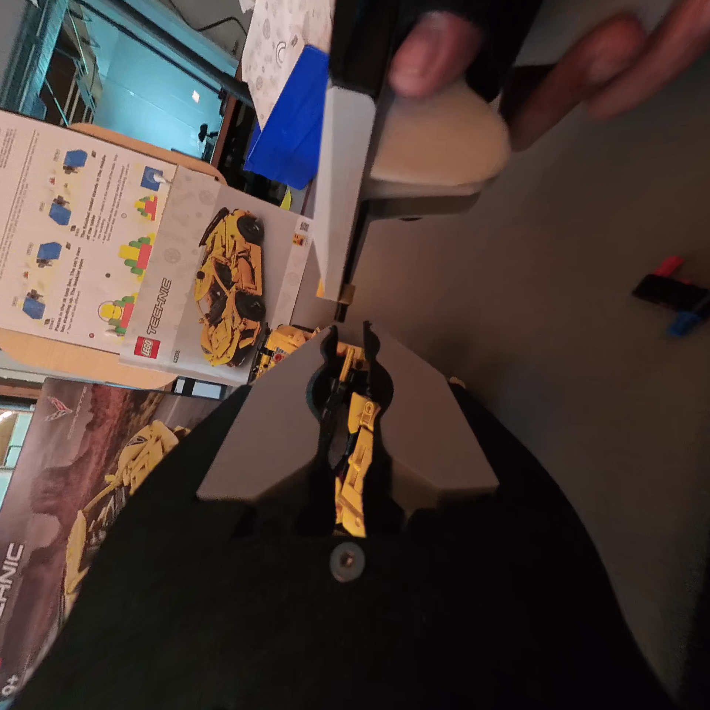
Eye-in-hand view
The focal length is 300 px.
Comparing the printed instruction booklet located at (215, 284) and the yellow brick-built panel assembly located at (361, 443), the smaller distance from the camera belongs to the yellow brick-built panel assembly.
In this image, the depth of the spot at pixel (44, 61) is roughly 2824 mm.
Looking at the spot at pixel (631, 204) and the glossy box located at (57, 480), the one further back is the glossy box located at (57, 480).
